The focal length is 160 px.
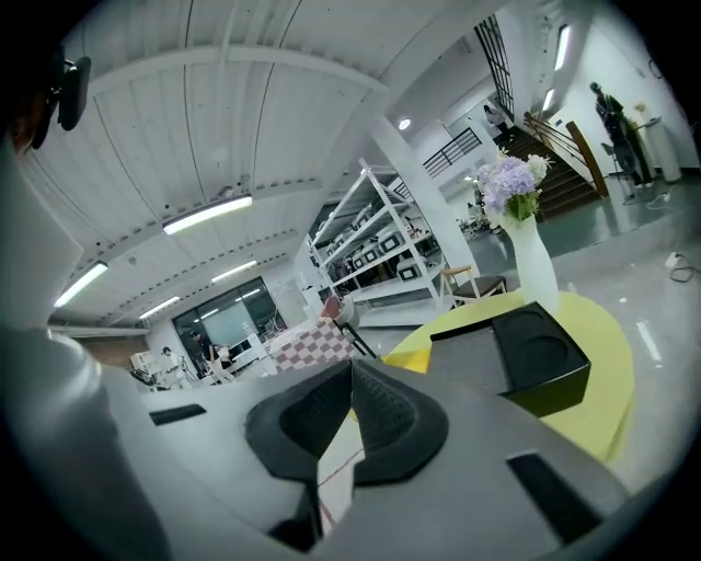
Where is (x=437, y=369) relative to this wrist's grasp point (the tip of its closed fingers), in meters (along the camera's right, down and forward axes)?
(0.170, 0.122, 0.170)

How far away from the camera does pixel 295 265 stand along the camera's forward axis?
19.508ft

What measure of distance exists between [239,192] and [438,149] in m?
7.446

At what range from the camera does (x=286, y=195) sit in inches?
101.48

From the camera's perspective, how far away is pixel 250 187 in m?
2.131

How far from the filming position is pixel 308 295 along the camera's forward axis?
5812mm

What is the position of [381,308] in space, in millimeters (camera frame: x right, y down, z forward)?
(559, 571, 3180)

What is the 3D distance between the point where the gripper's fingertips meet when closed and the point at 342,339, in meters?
1.513

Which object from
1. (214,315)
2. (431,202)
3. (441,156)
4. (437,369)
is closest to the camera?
(437,369)

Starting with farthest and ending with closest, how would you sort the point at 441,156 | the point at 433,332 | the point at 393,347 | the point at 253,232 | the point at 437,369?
the point at 441,156
the point at 253,232
the point at 393,347
the point at 433,332
the point at 437,369

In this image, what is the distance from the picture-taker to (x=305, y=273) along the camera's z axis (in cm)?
603.5

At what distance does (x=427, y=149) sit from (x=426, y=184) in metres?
6.448

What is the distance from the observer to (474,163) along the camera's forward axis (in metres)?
4.582

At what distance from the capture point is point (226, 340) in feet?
14.628

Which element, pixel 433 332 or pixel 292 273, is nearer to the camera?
pixel 433 332

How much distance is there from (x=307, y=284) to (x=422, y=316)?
475.0 centimetres

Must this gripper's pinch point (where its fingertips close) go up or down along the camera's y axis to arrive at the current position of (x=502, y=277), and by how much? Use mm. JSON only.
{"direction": "up", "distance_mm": 67}

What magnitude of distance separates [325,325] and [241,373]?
454.9 centimetres

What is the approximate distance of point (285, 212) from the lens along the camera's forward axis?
11.265 feet

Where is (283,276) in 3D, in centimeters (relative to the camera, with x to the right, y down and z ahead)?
(-249.6, -9.7, 561.3)

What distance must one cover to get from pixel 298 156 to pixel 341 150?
0.680 metres

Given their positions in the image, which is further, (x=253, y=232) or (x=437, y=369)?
(x=253, y=232)

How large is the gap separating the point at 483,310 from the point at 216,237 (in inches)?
160.36

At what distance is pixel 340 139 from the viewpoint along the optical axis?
211.8 cm

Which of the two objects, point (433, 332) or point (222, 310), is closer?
point (433, 332)

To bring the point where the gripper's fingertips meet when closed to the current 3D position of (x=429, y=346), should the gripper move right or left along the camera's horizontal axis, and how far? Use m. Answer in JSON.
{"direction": "right", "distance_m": 0.251}

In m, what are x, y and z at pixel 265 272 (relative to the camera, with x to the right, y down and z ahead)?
(-3.035, -0.246, 5.323)
